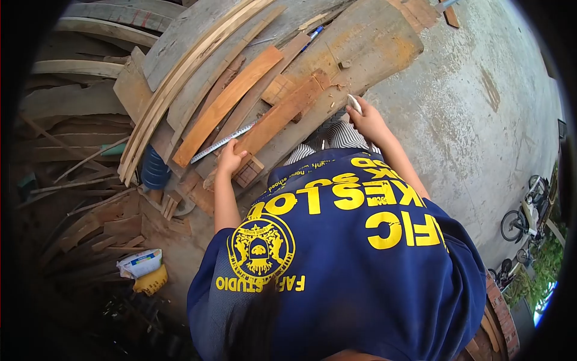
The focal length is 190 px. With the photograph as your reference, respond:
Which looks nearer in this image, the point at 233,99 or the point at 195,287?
the point at 195,287

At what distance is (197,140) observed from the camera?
58.2 centimetres

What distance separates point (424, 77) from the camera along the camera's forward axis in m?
0.989

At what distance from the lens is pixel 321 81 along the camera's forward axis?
49.8 centimetres

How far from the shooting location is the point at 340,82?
0.558m

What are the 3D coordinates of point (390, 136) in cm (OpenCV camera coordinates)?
(20.8, -9.2, 33.8)

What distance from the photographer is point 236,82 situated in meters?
0.537

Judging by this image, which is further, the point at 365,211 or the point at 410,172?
the point at 410,172

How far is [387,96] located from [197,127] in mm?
1256

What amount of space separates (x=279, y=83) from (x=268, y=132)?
0.167 m

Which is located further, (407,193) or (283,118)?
(283,118)

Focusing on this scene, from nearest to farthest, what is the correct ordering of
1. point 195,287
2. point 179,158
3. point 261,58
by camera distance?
point 195,287, point 261,58, point 179,158

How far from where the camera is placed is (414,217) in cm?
16.7

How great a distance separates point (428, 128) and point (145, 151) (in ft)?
7.516

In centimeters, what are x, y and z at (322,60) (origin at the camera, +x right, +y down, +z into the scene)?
(11.0, -41.2, 53.0)

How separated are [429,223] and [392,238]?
5.9 centimetres

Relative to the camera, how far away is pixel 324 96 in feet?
1.922

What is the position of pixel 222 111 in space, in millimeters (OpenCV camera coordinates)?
(-228, -233, 562)

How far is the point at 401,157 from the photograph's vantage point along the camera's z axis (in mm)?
325

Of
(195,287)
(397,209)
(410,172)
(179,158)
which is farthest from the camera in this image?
(179,158)

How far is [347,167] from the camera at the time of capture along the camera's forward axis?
0.923 ft

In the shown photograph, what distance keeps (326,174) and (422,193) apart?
0.230 m

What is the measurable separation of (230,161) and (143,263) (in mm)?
2482
